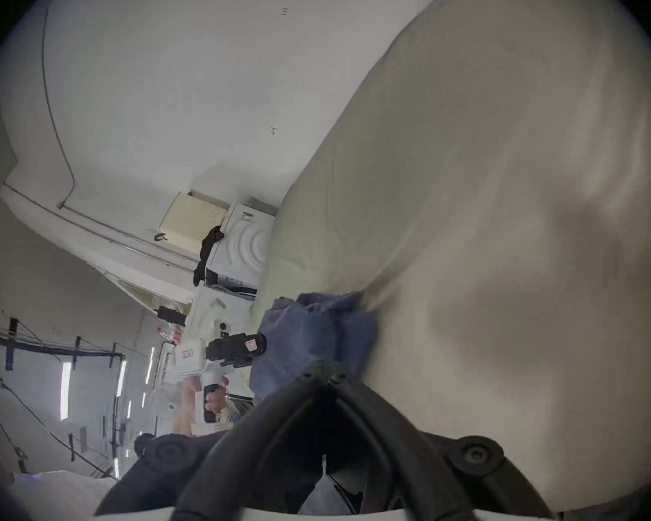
From where this photo was taken, how far away is pixel 207,107? Answer: 96.5cm
Which sits in front relative to the camera, pixel 264,90 or pixel 409,218? Answer: Pixel 409,218
Depth ordering question: pixel 297,258 in front of pixel 267,277 relative to the camera? Answer: Yes
